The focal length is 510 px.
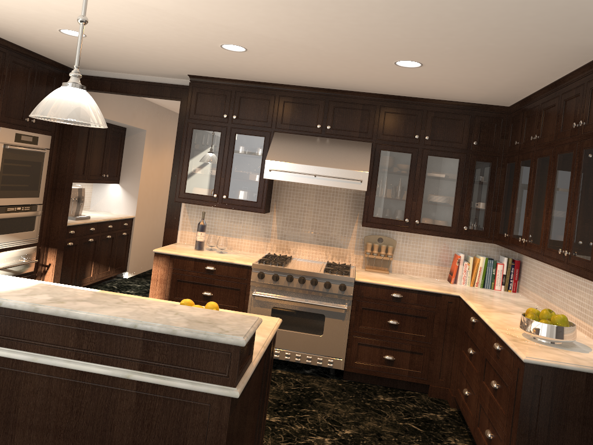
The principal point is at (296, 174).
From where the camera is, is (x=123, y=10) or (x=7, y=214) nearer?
(x=123, y=10)

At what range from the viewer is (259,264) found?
4501 millimetres

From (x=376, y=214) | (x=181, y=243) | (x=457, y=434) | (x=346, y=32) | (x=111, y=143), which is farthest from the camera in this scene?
(x=111, y=143)

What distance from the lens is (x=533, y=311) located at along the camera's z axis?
316cm

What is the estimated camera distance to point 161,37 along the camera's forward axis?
3.71m

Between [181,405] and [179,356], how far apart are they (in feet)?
0.59

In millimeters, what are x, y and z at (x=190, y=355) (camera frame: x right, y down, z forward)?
(-386, 662, 1869)

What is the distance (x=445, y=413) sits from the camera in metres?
4.05

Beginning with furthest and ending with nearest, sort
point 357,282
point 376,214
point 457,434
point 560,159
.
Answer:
point 376,214
point 357,282
point 457,434
point 560,159

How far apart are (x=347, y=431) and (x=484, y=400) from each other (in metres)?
0.95

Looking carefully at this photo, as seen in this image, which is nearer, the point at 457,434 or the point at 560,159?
the point at 560,159

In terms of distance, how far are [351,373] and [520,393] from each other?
6.64 ft

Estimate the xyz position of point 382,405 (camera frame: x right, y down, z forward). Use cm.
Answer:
(68, 183, 406)

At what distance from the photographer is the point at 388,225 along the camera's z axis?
475cm

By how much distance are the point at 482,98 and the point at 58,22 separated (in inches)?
135

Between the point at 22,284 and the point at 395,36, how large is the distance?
2320 millimetres

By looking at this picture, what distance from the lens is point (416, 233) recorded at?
16.4ft

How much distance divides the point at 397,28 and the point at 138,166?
5459 millimetres

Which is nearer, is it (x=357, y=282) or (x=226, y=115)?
(x=357, y=282)

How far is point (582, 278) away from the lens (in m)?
3.49

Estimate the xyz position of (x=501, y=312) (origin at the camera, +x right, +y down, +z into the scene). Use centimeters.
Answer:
(151, 101, 376)

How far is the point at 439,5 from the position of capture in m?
2.44

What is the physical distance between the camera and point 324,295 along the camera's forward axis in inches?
175
